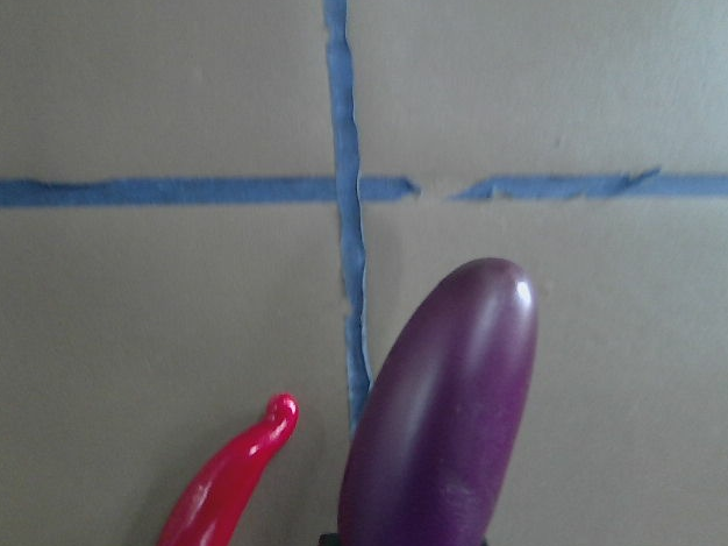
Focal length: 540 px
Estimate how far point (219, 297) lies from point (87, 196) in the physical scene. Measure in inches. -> 2.1 inches
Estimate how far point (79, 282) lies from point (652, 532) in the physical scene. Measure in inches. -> 8.8 inches
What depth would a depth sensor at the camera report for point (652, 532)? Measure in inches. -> 8.0 inches
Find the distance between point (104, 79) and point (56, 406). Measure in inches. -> 4.2 inches
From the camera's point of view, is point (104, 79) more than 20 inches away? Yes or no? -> no
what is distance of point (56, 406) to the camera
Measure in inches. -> 6.7 inches
